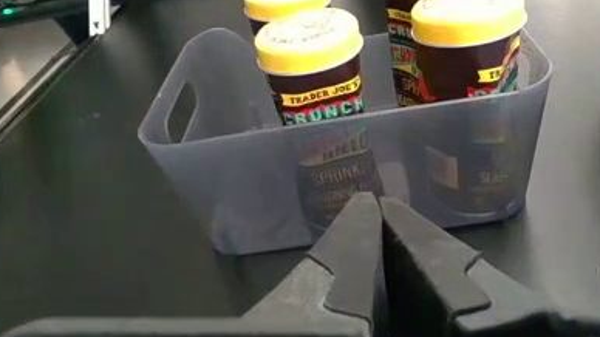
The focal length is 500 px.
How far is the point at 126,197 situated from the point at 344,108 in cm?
19.2

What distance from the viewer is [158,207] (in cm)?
33.7

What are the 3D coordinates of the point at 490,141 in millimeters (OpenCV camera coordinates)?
(86, -12, 221)

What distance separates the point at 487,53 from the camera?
206 mm

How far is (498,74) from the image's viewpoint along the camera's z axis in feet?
0.699

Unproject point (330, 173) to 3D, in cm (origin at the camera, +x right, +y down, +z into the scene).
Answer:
(1.5, 0.2, 23.8)

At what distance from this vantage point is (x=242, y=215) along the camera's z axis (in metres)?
0.260

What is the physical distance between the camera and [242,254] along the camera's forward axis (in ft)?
0.936

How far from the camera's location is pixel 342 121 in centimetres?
21.4

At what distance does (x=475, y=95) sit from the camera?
0.219 m

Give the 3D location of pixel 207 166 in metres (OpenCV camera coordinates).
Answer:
(-0.042, -0.001, 0.234)

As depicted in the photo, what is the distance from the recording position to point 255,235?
0.272m

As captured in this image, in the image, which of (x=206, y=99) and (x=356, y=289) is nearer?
(x=356, y=289)

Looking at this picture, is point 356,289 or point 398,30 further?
point 398,30

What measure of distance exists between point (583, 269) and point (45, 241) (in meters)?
0.314

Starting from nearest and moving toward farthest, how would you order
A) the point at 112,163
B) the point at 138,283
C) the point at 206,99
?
the point at 138,283
the point at 206,99
the point at 112,163

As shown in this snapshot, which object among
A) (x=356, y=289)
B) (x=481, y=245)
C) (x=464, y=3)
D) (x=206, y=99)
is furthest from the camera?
(x=206, y=99)

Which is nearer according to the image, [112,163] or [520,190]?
[520,190]

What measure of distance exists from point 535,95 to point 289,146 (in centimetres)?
10.9

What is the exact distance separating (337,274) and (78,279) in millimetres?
272

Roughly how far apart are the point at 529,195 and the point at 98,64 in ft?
1.580

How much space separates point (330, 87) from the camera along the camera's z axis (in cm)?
22.2

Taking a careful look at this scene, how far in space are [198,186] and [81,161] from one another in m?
0.203
